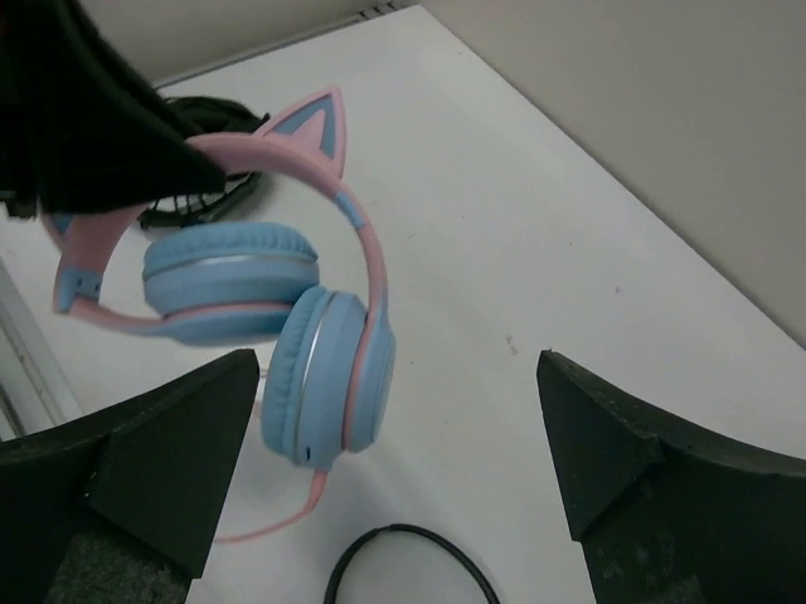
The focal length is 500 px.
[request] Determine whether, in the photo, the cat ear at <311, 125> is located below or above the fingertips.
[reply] above
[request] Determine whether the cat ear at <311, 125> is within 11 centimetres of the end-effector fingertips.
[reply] no
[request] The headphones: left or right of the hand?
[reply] left
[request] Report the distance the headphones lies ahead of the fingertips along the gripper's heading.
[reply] 6.9 centimetres
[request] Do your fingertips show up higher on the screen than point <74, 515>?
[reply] yes
